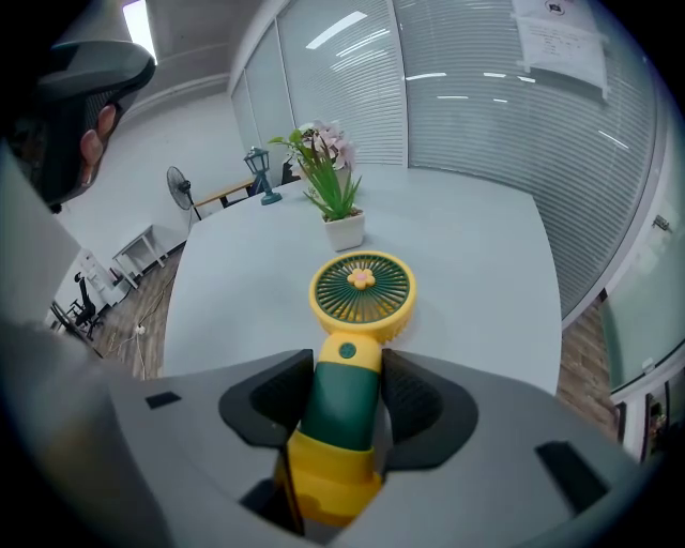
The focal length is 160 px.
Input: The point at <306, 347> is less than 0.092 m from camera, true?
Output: no
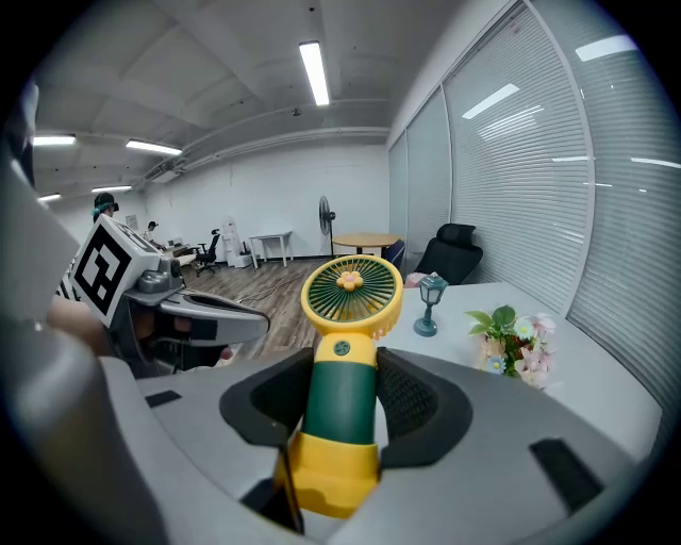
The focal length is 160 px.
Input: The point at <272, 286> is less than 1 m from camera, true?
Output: no
